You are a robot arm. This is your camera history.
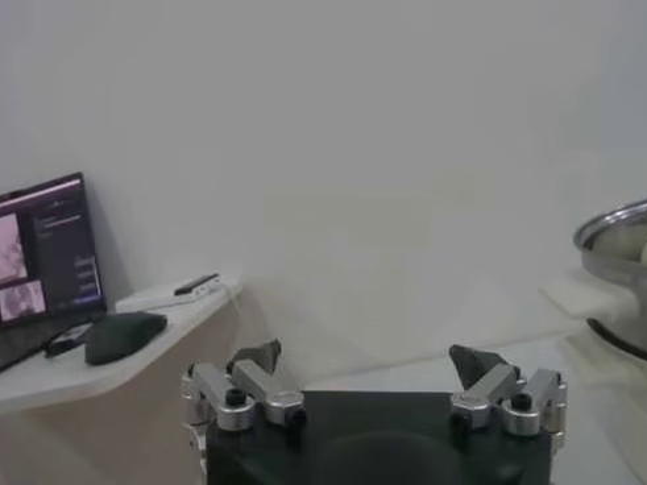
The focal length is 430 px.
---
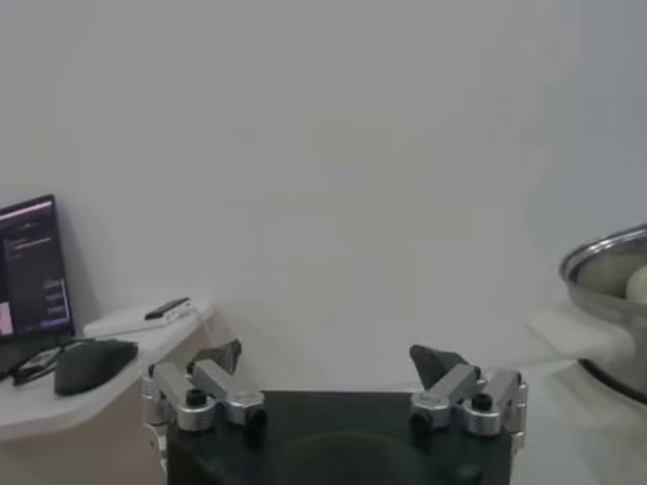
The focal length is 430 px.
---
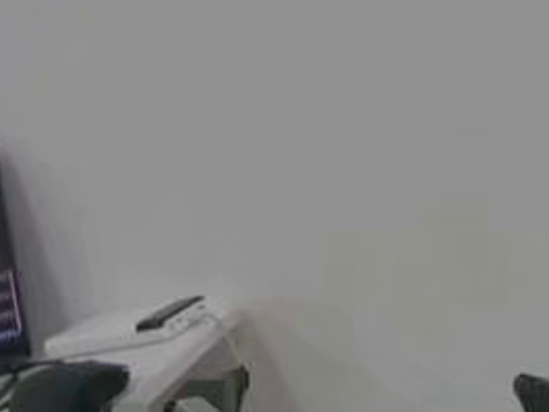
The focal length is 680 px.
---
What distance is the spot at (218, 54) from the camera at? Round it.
73 centimeters
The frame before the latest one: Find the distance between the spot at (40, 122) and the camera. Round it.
74 centimeters
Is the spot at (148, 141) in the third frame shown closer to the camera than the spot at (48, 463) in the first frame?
yes
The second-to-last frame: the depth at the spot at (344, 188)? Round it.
67 centimeters
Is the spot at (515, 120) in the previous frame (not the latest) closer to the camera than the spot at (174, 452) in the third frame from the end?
yes
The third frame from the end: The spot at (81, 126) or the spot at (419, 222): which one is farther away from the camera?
the spot at (81, 126)
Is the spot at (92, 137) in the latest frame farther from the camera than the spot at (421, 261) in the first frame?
yes
